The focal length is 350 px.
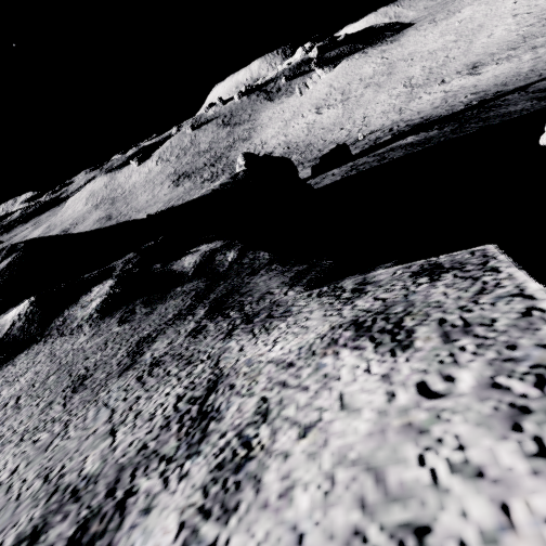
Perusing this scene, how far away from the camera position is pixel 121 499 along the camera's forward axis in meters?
1.03

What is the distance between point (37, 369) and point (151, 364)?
1448mm

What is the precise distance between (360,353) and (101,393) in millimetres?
1492

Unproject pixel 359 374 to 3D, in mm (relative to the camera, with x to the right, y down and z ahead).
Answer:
(258, 303, 1008)

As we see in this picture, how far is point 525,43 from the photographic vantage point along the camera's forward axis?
100 ft

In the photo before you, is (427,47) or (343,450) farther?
(427,47)

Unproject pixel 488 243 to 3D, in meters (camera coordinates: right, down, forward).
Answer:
(1.90, -0.25, 3.04)

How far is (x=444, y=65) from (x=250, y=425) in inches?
2043

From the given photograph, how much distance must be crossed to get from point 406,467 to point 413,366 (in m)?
0.32

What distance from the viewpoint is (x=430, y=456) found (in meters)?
0.66

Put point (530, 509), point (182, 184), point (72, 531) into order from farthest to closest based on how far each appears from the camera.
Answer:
1. point (182, 184)
2. point (72, 531)
3. point (530, 509)

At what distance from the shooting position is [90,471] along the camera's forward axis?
122cm

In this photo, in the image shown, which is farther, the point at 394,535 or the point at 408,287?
the point at 408,287

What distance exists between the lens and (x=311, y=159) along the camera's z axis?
114ft

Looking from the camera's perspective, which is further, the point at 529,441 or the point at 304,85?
the point at 304,85

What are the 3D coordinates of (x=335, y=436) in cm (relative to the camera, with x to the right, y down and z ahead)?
(16, 40, 83)

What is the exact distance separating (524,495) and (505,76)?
3168cm

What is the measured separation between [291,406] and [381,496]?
1.35 feet

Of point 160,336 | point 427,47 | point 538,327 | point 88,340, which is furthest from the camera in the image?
point 427,47

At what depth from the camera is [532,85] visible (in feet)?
58.5

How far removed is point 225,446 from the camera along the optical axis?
101cm

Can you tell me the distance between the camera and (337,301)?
64.7 inches

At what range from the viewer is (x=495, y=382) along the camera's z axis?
752 mm
